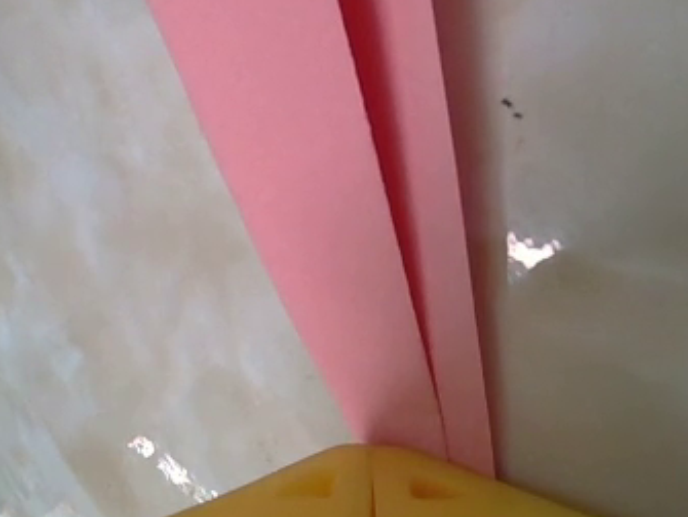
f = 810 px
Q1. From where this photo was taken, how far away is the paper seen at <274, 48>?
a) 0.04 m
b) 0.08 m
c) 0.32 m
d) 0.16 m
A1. b)

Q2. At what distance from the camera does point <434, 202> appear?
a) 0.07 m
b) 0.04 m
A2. a)

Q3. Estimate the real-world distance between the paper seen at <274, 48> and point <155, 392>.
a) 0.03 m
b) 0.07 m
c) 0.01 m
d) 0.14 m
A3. b)

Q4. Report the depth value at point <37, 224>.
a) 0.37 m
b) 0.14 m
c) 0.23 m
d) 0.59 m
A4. b)

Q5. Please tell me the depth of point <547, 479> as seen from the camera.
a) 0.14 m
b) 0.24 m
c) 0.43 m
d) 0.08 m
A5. d)

